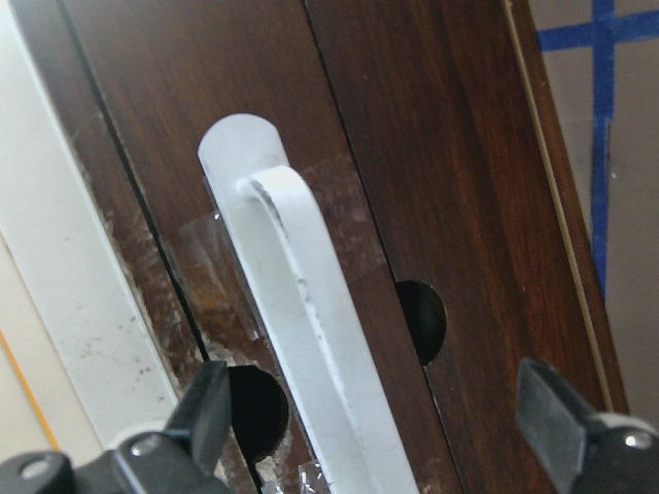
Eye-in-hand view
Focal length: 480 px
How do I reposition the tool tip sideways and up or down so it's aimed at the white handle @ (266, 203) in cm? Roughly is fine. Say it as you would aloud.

left: three centimetres, up: five centimetres

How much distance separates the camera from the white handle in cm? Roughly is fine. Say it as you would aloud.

fourteen centimetres

